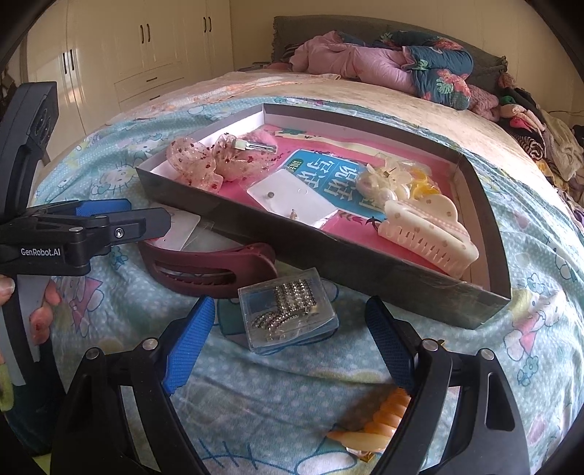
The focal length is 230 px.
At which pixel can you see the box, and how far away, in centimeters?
(329, 252), 11.3 centimeters

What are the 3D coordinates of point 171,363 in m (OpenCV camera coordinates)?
(-0.043, 0.044, 0.063)

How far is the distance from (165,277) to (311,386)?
10.8cm

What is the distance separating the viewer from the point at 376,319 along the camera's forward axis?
0.320 ft

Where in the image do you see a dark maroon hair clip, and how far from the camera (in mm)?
(207, 270), 121 mm

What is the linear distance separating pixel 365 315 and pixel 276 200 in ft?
0.330

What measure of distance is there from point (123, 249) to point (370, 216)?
0.204 m

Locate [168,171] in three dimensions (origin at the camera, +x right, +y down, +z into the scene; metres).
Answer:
(-0.127, -0.071, 0.202)

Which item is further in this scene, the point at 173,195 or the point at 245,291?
the point at 173,195

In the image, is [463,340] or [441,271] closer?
[463,340]

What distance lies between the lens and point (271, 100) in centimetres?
43.1

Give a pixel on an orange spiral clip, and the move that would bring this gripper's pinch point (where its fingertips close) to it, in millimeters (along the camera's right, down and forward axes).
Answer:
(373, 423), offset (38, 50, -55)

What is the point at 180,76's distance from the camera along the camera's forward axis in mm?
1680

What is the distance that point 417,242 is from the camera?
132 mm

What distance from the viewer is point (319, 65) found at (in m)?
1.044

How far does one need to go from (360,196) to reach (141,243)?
0.180 m

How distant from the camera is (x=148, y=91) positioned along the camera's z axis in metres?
1.478

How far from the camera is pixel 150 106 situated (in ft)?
2.226

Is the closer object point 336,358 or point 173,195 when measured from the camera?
point 336,358

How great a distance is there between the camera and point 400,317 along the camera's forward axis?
11.2cm
